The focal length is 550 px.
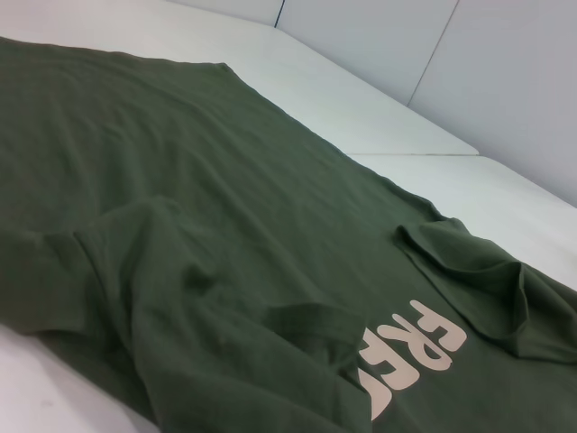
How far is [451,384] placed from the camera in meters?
0.348

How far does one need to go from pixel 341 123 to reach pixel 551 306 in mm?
418

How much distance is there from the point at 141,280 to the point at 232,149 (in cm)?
30.4

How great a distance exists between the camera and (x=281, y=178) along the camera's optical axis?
53.2 cm

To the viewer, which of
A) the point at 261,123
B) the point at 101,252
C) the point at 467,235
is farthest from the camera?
the point at 261,123

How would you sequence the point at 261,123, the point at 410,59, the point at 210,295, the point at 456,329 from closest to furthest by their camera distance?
the point at 210,295, the point at 456,329, the point at 261,123, the point at 410,59

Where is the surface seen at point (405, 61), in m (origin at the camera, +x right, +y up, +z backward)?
(0.233, 0.303, -1.053)

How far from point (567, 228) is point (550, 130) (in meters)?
0.226

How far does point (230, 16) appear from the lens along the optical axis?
1.177 m

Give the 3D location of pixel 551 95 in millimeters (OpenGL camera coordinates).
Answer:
(428, 200, -885)

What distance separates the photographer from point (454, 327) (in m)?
0.410

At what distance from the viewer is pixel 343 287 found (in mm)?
401

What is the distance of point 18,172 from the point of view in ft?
1.245

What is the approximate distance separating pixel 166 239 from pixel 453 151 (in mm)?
696

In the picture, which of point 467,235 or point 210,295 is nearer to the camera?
point 210,295

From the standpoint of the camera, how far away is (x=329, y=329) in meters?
0.315

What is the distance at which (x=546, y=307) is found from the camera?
45.6 cm

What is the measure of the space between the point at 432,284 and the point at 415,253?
42 millimetres

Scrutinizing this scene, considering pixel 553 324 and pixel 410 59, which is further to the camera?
pixel 410 59

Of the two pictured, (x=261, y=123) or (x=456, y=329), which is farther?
(x=261, y=123)

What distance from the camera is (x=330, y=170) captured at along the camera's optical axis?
0.598m

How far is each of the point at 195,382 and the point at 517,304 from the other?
30.6 centimetres

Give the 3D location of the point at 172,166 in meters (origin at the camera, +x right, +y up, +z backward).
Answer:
(-0.095, 0.047, -0.472)
